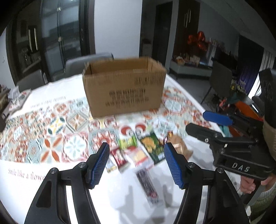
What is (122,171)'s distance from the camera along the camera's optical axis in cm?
22.6

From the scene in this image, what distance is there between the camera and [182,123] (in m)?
0.342

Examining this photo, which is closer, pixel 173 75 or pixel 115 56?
pixel 115 56

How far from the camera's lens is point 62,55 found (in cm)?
104.3

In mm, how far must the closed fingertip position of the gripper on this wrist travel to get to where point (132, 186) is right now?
141

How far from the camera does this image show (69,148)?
25.4 cm

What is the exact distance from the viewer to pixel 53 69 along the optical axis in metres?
1.114

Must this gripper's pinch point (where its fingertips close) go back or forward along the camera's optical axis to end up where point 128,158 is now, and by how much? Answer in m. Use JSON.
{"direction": "forward", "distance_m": 0.119}

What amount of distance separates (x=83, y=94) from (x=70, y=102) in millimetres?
73

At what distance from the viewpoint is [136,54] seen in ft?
4.329

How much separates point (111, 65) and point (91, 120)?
0.697 ft

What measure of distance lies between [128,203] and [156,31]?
12.247 ft

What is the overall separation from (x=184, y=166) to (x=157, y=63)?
33.6 cm

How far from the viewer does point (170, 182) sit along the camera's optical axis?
0.209 meters

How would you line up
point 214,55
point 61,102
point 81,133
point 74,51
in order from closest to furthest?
point 81,133
point 61,102
point 74,51
point 214,55

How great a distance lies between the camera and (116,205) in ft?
0.547

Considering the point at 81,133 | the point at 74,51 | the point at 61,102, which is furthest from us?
the point at 74,51

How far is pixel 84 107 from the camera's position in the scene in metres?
0.378

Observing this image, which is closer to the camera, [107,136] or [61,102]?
[107,136]

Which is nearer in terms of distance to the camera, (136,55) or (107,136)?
(107,136)

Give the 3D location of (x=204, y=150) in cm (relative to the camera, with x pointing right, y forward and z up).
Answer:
(21.0, 26.7, -10.4)

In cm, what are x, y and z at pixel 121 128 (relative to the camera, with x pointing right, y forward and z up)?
(-4.6, 31.7, -3.4)

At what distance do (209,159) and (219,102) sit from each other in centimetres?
53.4

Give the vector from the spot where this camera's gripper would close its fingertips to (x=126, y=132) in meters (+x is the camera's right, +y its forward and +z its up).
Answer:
(-0.031, 0.177, -0.011)

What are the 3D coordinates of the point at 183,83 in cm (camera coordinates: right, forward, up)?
(108.6, 220.9, 79.6)

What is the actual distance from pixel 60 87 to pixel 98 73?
1.118 ft

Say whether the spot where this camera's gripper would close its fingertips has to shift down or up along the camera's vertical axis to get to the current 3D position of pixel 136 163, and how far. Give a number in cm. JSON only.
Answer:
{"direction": "down", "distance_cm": 7.6}
